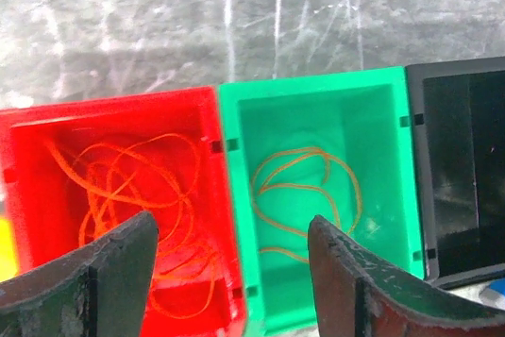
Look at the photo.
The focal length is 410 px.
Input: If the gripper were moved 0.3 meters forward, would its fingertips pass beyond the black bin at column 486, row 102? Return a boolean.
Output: True
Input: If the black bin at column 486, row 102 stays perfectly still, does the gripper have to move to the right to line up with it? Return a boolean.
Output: True
